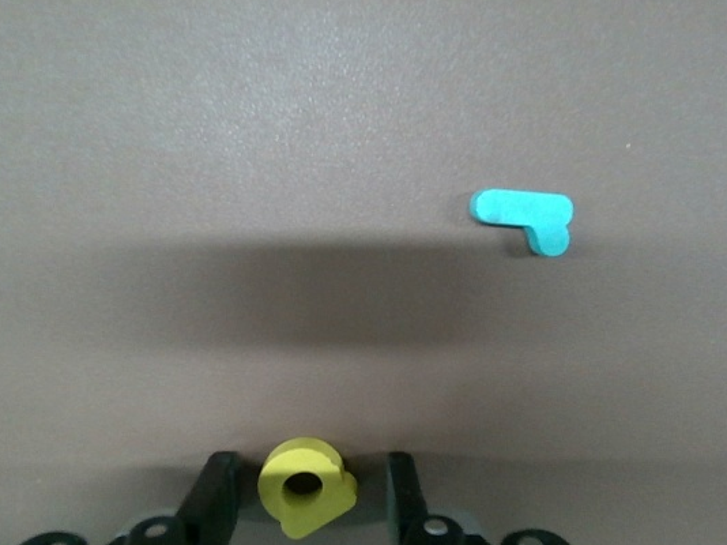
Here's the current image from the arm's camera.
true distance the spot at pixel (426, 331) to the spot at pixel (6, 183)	4.8 in
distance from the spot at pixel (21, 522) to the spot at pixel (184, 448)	2.2 in
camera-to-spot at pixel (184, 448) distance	5.9 in
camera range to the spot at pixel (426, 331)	5.8 in
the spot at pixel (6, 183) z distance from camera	5.4 in
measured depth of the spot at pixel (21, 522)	5.9 in
